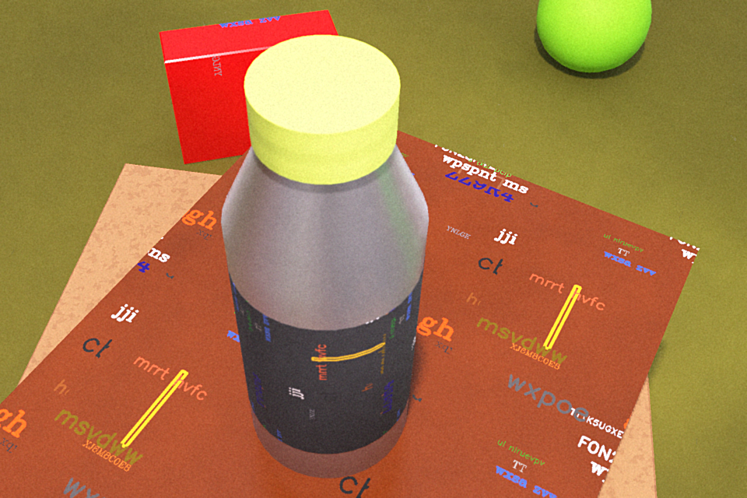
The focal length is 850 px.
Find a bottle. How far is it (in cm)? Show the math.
Position in the image: (325, 255)
Opposite edges: (228, 270), (426, 241)
Size in pixels = sqrt((426 - 228)^2 + (270 - 241)^2) = 200 px
True size: about 4.5 cm
Distance from the camera = focal length * true size / size in pixels = 850 * 4.5 / 200 = 19.1 cm
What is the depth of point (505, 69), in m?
0.543
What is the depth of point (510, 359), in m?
0.272
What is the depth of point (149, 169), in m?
0.345
